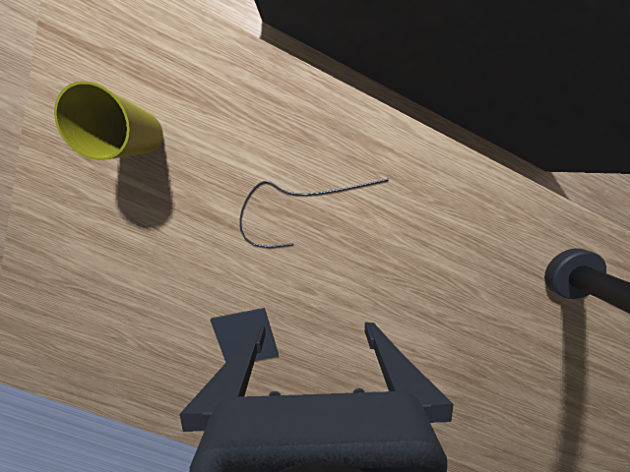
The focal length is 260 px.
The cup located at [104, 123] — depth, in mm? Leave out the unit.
369
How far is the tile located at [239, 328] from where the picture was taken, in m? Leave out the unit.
0.490
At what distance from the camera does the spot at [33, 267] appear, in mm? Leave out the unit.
465
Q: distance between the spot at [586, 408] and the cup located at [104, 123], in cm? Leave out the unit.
103.7
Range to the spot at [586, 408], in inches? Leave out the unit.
21.5
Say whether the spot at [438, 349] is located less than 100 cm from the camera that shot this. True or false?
True.
